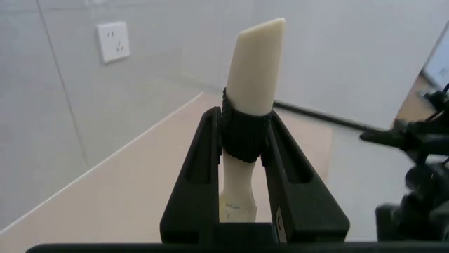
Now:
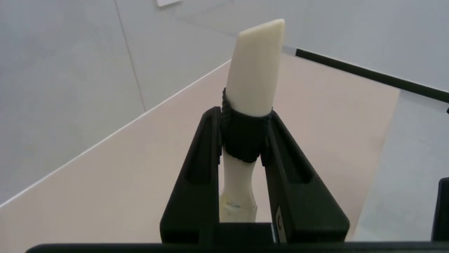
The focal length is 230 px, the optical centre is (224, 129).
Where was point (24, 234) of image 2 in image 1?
out of view
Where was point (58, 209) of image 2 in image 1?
out of view
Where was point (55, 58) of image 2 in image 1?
out of view
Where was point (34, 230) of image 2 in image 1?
out of view
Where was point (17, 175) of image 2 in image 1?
out of view
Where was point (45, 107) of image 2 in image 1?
out of view
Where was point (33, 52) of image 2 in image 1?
out of view
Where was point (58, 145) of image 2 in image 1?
out of view
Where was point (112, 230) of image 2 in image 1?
out of view
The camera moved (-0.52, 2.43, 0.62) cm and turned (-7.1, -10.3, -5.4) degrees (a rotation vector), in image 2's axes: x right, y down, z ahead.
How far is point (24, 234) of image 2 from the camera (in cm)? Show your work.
In image 1: out of view, so can't triangulate
Depth by eye ≈ 43.0 cm
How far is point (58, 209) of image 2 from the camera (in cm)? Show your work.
In image 1: out of view, so can't triangulate
Depth by eye ≈ 46.3 cm
